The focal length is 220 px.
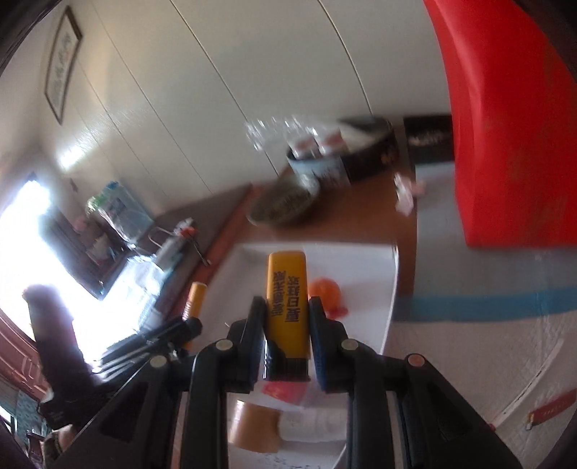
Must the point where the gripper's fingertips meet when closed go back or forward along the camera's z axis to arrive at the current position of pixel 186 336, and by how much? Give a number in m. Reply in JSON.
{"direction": "forward", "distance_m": 0.037}

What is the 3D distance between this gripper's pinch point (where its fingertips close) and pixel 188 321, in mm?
106

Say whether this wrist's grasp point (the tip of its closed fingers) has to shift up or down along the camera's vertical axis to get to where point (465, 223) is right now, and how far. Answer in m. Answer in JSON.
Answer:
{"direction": "up", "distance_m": 0.060}

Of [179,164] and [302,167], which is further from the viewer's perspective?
[179,164]

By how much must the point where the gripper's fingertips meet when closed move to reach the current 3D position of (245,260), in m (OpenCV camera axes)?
(-0.070, -0.007, 0.241)

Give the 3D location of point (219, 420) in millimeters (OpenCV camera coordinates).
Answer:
(-18, 48, 43)

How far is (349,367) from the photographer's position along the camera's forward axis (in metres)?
0.07

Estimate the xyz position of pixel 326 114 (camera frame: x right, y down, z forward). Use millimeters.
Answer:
(118, -373, 563)

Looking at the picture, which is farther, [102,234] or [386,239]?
[102,234]

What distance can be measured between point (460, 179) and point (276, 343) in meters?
0.28

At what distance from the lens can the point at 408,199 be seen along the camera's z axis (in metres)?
0.29

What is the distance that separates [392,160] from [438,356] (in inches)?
14.60

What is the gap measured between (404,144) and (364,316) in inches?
16.76

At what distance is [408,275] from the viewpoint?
9.10 inches

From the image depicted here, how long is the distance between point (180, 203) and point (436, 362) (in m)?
1.32

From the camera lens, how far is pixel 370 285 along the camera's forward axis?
246mm

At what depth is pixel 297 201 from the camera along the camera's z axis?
1.467 feet

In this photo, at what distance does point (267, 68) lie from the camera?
500 millimetres

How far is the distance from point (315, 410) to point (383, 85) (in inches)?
26.11

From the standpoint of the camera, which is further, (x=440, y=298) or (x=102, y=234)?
(x=102, y=234)

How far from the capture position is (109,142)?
95.9 centimetres

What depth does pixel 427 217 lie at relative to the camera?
272mm

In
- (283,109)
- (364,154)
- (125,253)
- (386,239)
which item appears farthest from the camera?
(125,253)

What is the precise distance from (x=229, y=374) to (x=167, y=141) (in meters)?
1.07

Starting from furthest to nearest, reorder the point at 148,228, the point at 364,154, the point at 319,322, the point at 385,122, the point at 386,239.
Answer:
the point at 148,228, the point at 385,122, the point at 364,154, the point at 386,239, the point at 319,322

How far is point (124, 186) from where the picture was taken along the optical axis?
1265 millimetres

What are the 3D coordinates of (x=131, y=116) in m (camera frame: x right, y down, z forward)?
(-0.771, -0.628, 0.768)
